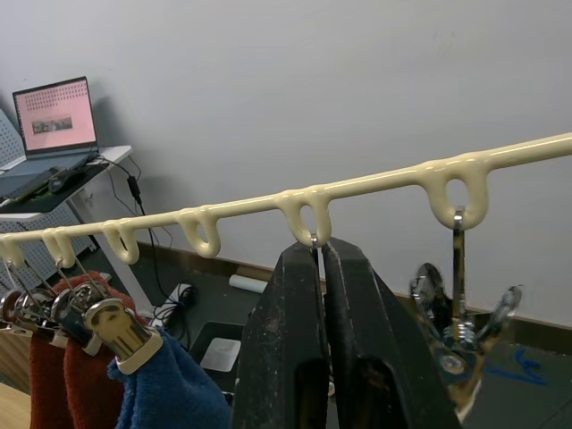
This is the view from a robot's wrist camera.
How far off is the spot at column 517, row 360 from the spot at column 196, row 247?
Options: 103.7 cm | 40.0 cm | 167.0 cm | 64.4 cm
103.7 cm
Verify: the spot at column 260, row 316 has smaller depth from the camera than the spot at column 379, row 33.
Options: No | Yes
Yes
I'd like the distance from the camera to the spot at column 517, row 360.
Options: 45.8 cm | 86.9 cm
86.9 cm
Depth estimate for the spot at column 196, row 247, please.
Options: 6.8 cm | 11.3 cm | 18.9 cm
11.3 cm
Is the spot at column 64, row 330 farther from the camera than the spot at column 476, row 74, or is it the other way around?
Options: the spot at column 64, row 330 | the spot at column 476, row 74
the spot at column 476, row 74
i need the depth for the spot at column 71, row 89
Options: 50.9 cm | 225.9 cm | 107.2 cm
107.2 cm
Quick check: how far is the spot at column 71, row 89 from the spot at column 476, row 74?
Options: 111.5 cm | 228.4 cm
111.5 cm
